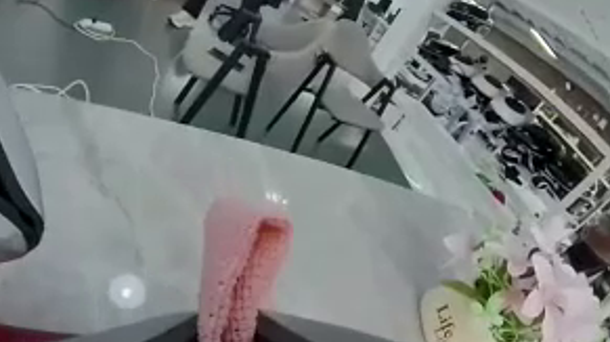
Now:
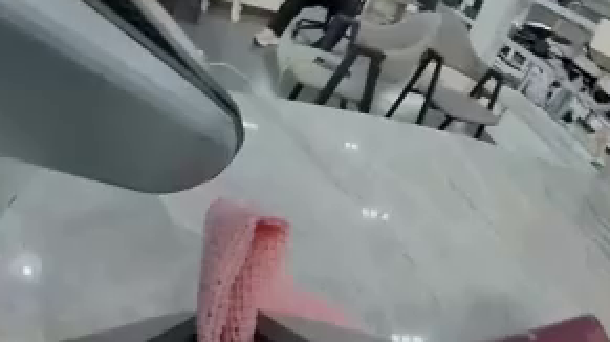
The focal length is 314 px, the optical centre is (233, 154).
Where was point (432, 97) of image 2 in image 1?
[323, 99]
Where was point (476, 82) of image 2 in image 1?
[371, 89]
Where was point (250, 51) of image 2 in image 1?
[164, 31]
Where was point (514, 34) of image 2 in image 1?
[421, 48]
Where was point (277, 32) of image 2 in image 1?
[193, 14]
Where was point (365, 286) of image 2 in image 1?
[83, 280]
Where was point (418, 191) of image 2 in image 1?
[185, 202]
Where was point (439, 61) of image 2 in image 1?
[332, 65]
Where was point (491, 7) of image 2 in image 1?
[404, 19]
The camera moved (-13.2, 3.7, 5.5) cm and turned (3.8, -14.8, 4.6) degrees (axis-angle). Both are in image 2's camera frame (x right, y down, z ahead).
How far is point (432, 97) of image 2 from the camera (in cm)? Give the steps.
Same point in image 1: (323, 99)
Lens distortion: too large to triangulate
Estimated depth ≈ 135.5 cm
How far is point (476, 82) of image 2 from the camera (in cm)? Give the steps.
Same point in image 1: (371, 89)
Lens distortion: too large to triangulate
Estimated depth ≈ 151.0 cm
